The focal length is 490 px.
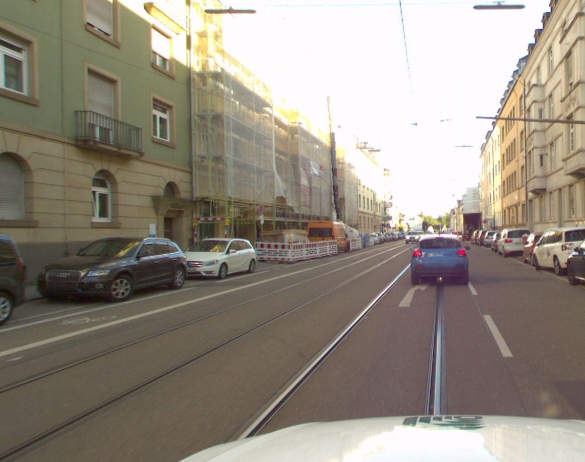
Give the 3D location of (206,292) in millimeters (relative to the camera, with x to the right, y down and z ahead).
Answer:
(-2208, 1741, 15446)

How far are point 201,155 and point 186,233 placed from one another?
12.5 feet

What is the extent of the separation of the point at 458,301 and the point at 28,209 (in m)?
13.5

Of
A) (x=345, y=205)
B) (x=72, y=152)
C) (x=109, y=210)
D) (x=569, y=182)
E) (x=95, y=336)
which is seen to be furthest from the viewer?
(x=345, y=205)

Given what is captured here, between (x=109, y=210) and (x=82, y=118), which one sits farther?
(x=109, y=210)

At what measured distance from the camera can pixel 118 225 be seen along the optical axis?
2120 cm

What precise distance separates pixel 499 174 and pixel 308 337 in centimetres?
5827

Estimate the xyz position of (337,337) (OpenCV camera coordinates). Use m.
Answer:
(0.73, 1.57, 7.39)

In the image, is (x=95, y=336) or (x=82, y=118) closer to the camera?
(x=95, y=336)

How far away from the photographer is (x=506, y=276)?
1556cm

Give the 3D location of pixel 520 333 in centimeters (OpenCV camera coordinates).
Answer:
(341, 153, 675)

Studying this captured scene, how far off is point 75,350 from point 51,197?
11524 mm

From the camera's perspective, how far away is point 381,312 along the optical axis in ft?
30.9

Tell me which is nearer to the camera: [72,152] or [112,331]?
[112,331]

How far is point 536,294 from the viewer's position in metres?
10.8

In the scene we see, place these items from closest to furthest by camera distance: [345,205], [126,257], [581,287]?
[581,287]
[126,257]
[345,205]

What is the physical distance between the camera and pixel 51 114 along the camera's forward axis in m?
18.4

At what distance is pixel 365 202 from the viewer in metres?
79.6

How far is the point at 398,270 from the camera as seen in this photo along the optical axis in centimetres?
1991

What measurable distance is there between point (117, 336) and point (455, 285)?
8.69m

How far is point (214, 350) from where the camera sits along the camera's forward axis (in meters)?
7.24

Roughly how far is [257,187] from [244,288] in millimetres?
14579

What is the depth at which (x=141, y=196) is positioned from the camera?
22713 millimetres
